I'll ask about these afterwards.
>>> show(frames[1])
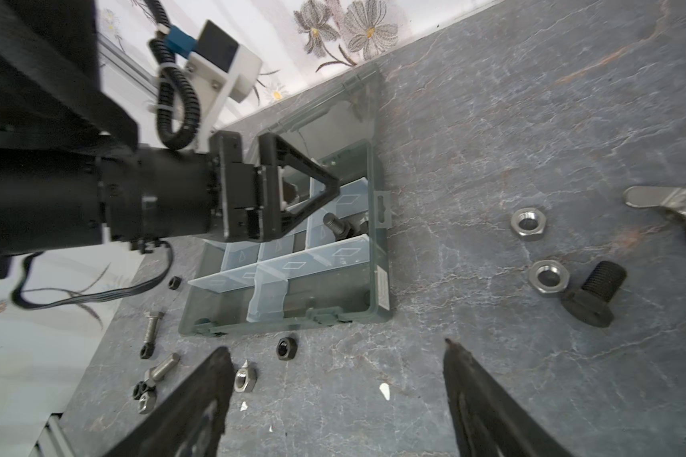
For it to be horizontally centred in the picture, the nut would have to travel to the left.
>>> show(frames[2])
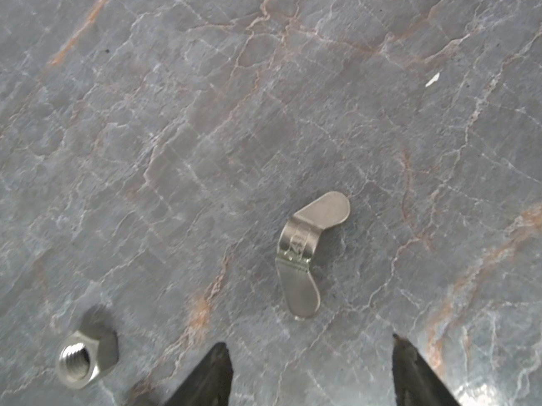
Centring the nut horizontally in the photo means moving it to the right.
